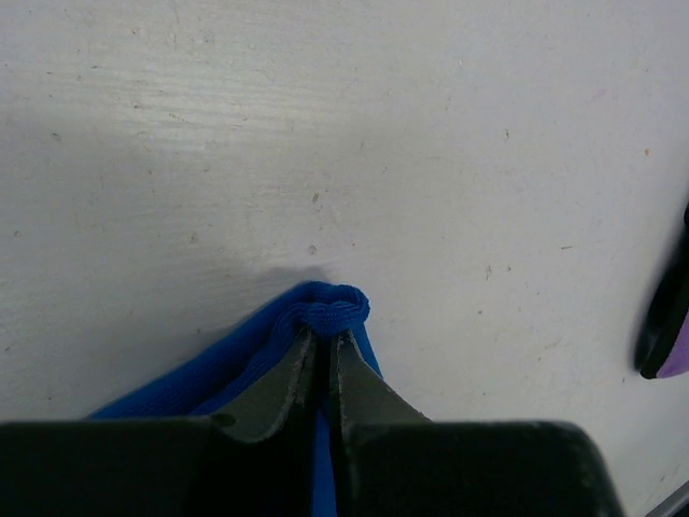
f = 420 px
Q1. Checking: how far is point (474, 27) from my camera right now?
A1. About 0.172 metres

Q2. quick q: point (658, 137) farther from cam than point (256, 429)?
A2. Yes

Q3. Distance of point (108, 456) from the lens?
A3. About 0.032 metres

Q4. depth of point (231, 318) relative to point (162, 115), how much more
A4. About 0.023 metres

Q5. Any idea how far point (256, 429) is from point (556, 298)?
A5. About 0.220 metres

